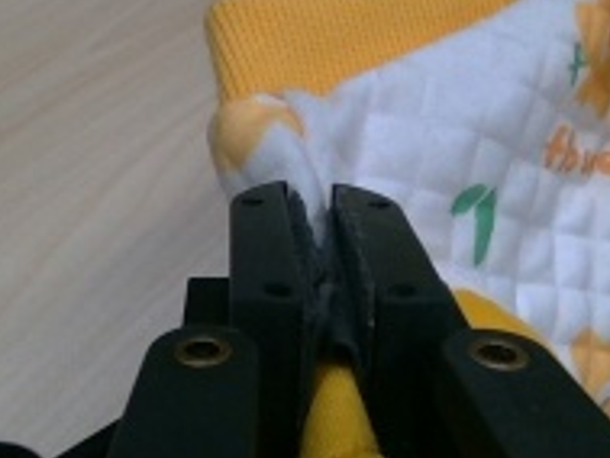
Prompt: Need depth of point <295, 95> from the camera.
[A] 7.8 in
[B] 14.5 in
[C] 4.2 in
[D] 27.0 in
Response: C

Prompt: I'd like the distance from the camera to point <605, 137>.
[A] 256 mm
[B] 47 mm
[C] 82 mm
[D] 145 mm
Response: D

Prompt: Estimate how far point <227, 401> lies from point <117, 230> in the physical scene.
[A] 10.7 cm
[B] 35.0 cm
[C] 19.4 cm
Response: C

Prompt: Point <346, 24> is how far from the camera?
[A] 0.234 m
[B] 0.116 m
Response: B

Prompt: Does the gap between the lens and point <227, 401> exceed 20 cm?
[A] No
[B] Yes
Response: A

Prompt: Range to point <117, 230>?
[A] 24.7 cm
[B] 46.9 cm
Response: A

